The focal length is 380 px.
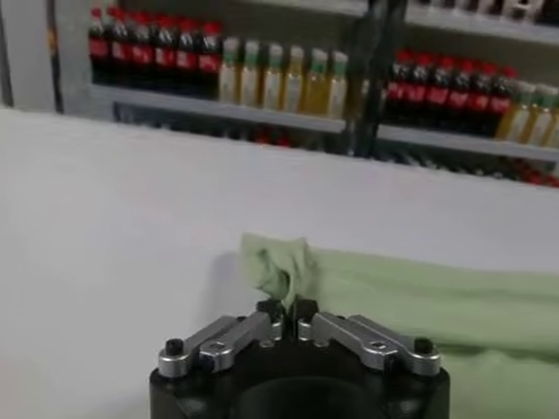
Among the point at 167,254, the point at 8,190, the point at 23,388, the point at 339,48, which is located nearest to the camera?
the point at 23,388

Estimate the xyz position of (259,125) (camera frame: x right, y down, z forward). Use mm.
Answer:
(-81, -324, 1456)

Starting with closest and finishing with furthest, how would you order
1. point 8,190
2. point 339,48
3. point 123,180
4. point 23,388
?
point 23,388 → point 8,190 → point 123,180 → point 339,48

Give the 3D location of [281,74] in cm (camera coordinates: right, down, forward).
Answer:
(0.6, -43.8, 122.0)

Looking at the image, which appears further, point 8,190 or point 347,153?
point 347,153

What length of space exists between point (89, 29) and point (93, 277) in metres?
1.198

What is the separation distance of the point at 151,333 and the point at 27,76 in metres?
1.941

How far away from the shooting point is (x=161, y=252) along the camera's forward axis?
11.17 inches

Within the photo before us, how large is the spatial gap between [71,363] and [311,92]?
3.868ft

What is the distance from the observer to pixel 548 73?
154.1cm

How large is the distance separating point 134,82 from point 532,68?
1530 millimetres

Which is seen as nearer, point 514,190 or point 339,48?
point 514,190

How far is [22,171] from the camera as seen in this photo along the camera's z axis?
37.0 cm

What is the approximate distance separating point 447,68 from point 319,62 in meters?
0.420

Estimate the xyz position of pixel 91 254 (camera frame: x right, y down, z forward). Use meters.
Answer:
(-0.137, 0.033, 0.267)

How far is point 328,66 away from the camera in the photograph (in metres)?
1.239

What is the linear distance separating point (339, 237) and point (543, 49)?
1646mm

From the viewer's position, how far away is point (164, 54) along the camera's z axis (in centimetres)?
117.5

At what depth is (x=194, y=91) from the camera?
1.228 meters

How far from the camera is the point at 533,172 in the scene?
1447 mm

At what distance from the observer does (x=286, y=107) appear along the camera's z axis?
1248 millimetres

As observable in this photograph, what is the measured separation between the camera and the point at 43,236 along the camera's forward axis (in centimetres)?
27.8

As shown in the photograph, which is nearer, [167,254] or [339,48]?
[167,254]
